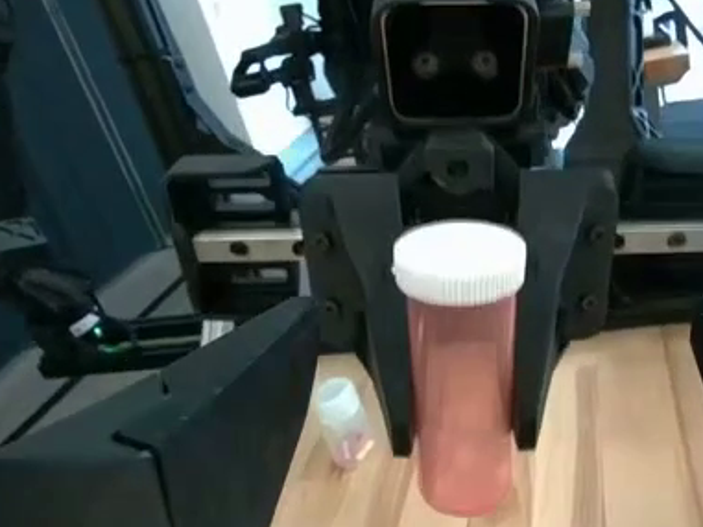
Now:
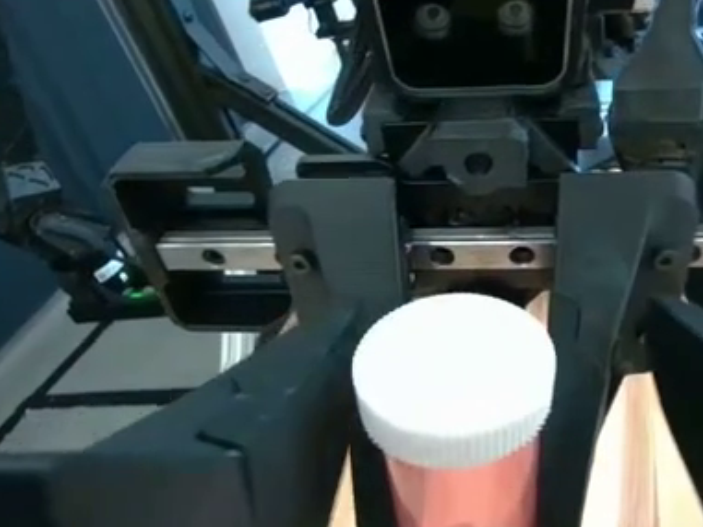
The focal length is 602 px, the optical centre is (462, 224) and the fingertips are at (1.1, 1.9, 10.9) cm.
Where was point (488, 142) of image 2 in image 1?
[464, 152]
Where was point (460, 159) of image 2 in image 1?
[444, 165]
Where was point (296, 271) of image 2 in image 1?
[318, 248]
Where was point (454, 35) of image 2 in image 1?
[440, 77]
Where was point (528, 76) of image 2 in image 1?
[493, 109]
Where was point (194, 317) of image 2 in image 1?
[216, 307]
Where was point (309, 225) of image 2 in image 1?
[332, 210]
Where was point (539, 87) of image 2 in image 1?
[502, 118]
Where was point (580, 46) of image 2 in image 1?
[531, 91]
